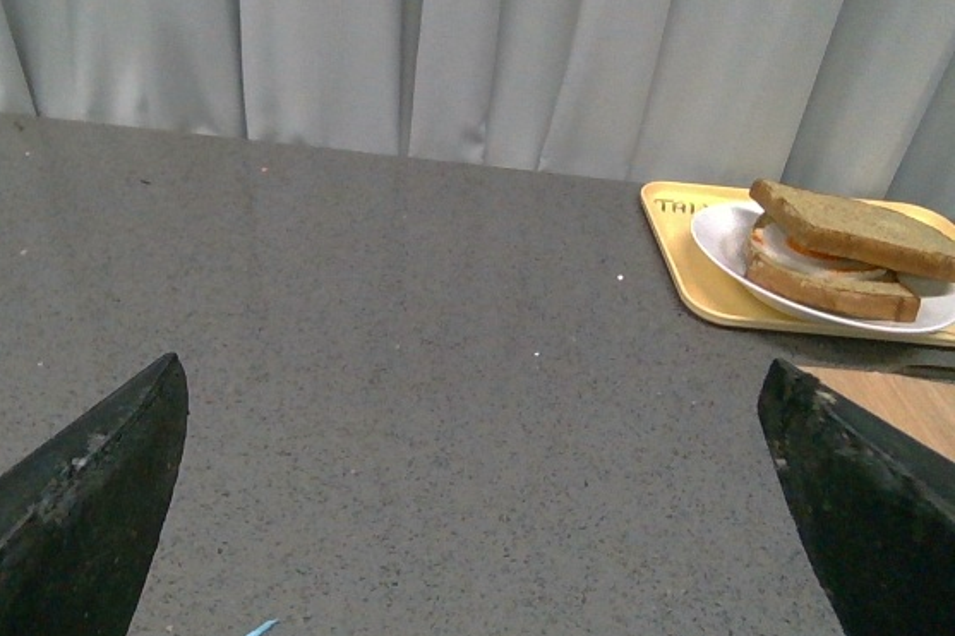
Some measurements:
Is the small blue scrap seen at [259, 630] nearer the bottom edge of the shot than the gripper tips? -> Yes.
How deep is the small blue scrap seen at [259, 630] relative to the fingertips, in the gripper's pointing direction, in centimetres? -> 10.5 cm.
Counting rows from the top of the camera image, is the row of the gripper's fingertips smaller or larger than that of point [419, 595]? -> Smaller.
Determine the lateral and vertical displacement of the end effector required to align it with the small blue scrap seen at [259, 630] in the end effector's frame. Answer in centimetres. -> 7.7 cm left; 24.0 cm down.
